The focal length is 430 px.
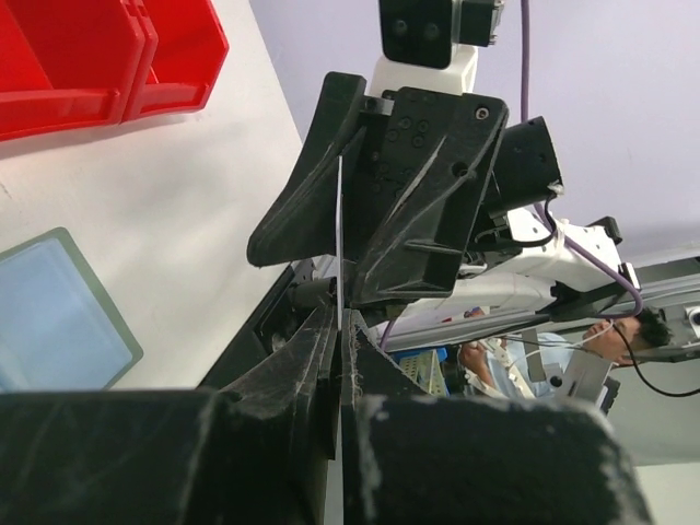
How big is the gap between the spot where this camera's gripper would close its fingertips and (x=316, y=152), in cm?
8.7

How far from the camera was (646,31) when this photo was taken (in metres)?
0.578

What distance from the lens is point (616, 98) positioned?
0.628 metres

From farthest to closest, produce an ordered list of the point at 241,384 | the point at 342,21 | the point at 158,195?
the point at 342,21, the point at 158,195, the point at 241,384

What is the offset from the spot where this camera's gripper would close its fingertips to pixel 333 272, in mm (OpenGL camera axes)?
(-25, 1, -494)

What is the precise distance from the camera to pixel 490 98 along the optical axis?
0.193 meters

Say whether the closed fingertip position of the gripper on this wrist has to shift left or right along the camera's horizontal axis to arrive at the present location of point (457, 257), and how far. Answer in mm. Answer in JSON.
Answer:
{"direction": "right", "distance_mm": 55}

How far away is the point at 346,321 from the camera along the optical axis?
4.92 inches

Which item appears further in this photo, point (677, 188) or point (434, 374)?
point (434, 374)

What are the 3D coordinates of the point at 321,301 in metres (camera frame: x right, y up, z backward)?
(-0.038, -0.046, -0.518)

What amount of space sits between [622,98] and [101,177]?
2.266 feet

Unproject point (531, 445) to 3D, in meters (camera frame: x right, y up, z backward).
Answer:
(0.013, -0.013, -0.030)

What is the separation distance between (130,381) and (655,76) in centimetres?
75.3

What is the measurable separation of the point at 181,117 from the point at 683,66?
67.2cm

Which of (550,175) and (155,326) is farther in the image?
(155,326)

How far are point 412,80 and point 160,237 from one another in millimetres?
243

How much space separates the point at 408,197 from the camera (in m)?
0.182

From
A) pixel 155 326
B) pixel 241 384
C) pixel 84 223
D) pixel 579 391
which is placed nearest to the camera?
pixel 241 384

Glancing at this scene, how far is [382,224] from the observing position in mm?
173

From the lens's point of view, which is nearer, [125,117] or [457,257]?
[457,257]

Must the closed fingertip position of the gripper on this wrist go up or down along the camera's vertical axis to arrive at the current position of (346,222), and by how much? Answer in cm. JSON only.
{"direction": "up", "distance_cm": 3.8}

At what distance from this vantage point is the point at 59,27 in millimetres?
266

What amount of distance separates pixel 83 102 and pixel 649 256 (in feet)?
2.706

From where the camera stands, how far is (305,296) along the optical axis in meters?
0.529

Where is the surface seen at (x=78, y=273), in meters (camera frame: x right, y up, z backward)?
(-0.176, -0.007, -0.271)

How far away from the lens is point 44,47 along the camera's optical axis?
0.893 feet

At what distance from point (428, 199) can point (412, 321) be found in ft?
2.241
